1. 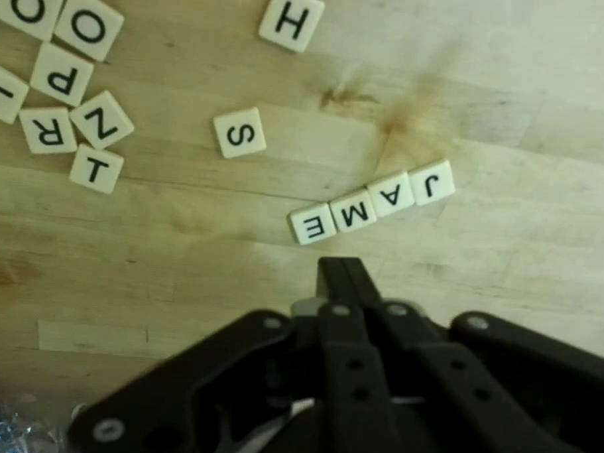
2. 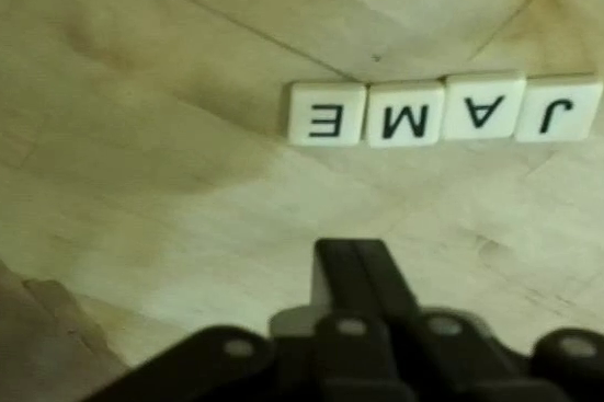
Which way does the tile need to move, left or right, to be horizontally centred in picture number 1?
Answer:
right
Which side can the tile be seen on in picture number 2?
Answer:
right
